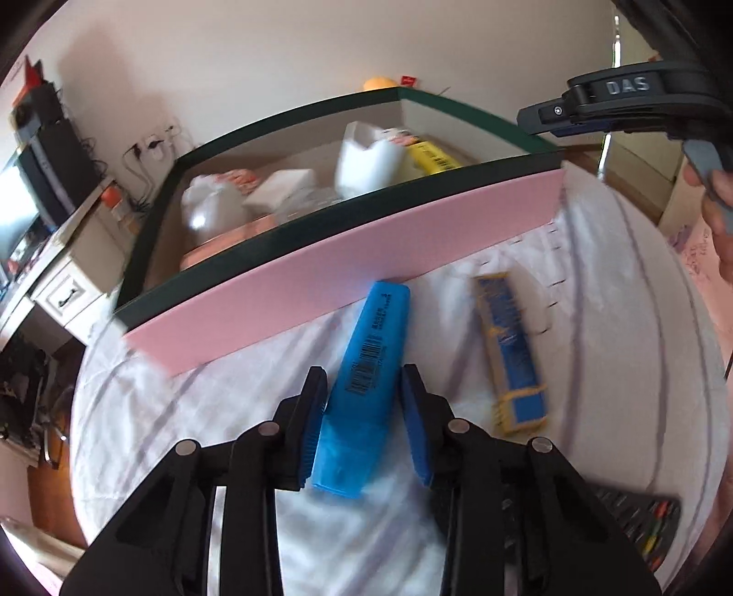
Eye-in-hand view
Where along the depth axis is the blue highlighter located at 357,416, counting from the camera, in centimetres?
Roughly 9.6 centimetres
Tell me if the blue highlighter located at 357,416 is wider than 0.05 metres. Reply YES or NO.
NO
